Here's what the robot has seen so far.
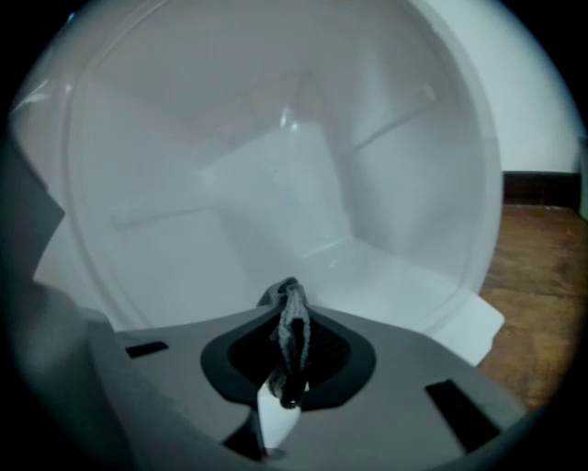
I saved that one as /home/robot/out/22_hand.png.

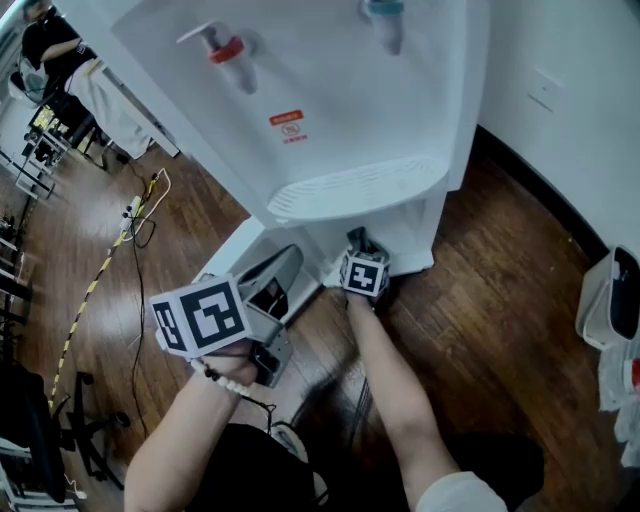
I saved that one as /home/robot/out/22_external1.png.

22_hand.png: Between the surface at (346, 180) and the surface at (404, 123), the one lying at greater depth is the surface at (346, 180).
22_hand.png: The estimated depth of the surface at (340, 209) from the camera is 19.8 cm.
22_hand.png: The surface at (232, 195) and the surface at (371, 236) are 20.7 cm apart.
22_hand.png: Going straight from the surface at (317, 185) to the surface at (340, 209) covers 4.9 cm.
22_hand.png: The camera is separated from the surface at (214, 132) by 15.1 cm.
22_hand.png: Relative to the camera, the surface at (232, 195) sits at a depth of 17.6 cm.
